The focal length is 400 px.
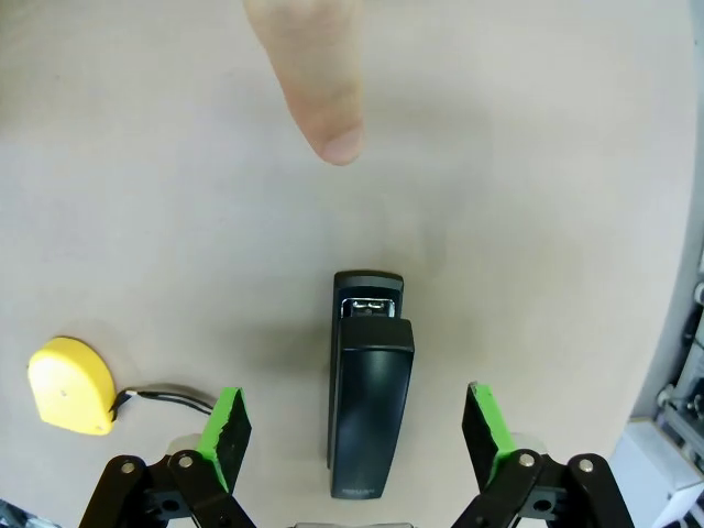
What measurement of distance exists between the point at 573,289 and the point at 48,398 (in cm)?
30.7

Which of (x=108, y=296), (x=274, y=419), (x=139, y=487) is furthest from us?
(x=274, y=419)

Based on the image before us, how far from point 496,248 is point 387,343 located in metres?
0.08

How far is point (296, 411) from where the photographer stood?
209 millimetres

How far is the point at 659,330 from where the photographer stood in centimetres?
20.7

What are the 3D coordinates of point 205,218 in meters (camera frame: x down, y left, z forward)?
(-0.026, 0.069, 0.177)

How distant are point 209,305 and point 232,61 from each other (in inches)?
4.59

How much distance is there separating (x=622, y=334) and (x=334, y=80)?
8.48 inches

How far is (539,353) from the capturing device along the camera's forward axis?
0.672 ft

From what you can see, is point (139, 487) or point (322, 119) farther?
point (322, 119)

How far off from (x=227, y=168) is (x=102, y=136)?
6.9 cm

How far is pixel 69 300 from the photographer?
0.19 meters

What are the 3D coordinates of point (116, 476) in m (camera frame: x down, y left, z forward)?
(0.051, 0.060, 0.080)

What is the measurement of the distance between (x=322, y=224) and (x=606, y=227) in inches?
5.91

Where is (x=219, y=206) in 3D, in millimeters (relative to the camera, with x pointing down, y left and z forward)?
(-31, 61, 175)

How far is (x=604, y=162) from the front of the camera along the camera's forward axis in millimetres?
174

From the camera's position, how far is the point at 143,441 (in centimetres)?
21.6

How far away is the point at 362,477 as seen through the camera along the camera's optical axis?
0.570 ft

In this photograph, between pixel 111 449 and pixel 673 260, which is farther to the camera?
pixel 111 449

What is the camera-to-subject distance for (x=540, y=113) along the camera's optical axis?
6.58 inches

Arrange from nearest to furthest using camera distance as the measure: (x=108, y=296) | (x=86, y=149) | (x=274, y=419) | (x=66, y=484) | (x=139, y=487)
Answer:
1. (x=139, y=487)
2. (x=86, y=149)
3. (x=108, y=296)
4. (x=274, y=419)
5. (x=66, y=484)

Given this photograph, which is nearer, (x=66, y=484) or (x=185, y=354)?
(x=185, y=354)

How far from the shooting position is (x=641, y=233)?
0.19 metres
